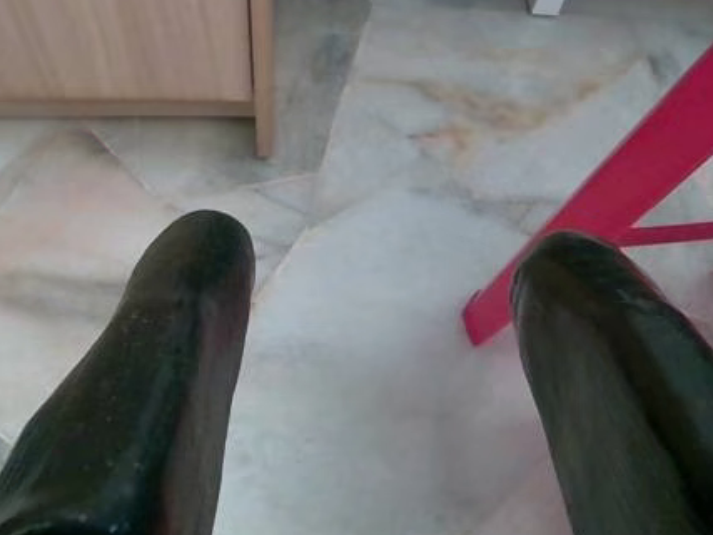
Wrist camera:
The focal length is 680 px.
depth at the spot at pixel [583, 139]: 0.80 m.
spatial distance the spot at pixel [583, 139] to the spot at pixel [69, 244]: 0.59 m.
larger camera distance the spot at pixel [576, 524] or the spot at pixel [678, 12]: The spot at pixel [678, 12].
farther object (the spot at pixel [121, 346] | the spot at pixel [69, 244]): The spot at pixel [69, 244].
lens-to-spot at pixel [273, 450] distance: 0.59 m.
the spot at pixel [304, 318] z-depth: 0.65 m.
